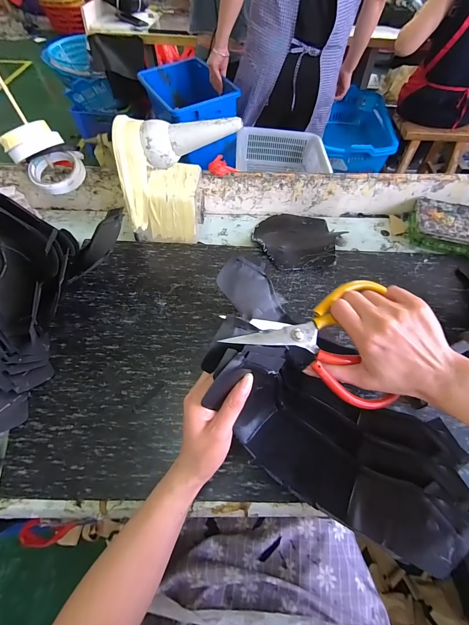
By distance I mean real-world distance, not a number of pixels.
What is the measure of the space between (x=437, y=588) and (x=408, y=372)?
1.07 meters

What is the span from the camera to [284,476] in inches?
13.84

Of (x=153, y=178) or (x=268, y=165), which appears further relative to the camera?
(x=268, y=165)

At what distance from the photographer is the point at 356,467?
35.1cm

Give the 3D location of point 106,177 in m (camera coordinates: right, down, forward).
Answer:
(-0.257, -0.274, 0.586)

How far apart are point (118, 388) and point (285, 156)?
125.1 centimetres

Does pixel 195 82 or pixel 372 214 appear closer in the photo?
pixel 372 214

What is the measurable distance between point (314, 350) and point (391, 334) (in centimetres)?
7.2

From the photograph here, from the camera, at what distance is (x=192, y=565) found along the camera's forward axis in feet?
1.48

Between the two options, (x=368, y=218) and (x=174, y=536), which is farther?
(x=368, y=218)

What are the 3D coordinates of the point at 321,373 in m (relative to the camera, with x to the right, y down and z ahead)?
(0.087, 0.059, 0.289)

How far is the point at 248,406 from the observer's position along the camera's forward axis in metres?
0.33

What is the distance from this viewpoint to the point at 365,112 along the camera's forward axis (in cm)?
171.4

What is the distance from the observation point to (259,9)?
88.1cm

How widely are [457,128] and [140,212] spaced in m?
1.76

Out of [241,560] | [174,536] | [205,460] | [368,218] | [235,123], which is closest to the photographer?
[205,460]

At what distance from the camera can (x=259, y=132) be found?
1.20 meters

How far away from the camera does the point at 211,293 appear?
0.50 meters

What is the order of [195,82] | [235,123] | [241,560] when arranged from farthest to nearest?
[195,82] → [241,560] → [235,123]

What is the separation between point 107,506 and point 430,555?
0.36 m

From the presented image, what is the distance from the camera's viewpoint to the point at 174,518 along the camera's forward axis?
0.31 meters

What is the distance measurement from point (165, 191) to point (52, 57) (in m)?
2.14

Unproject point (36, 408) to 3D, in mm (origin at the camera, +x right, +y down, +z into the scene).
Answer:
(-261, 125, 408)
